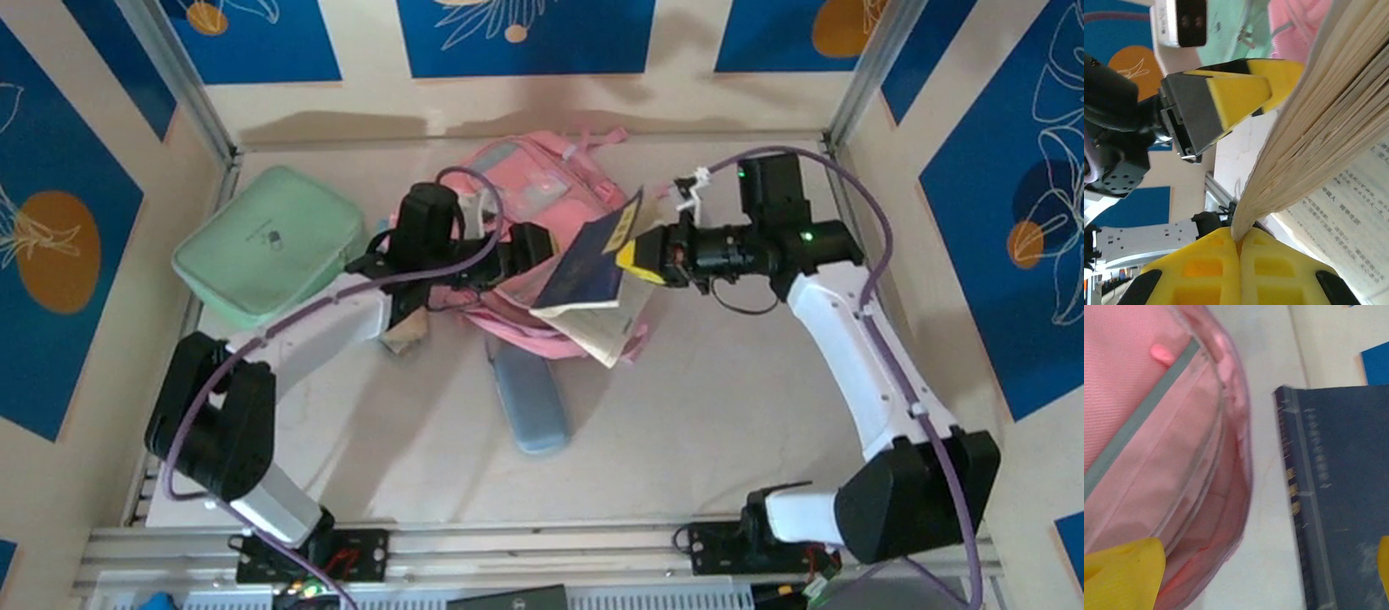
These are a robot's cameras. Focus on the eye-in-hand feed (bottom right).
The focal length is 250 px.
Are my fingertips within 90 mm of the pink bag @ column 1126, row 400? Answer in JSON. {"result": false}
